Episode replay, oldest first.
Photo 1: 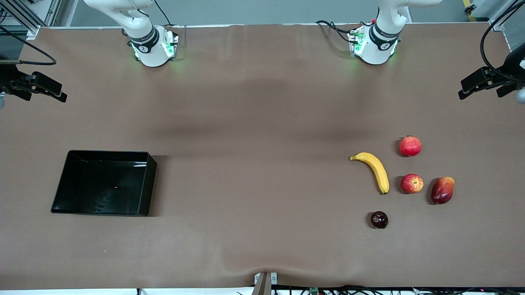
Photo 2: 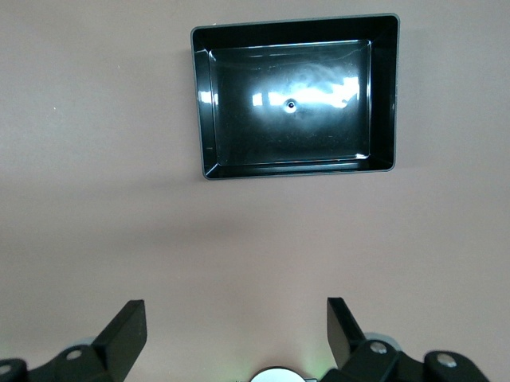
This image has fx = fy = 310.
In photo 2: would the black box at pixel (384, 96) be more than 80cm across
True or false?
False

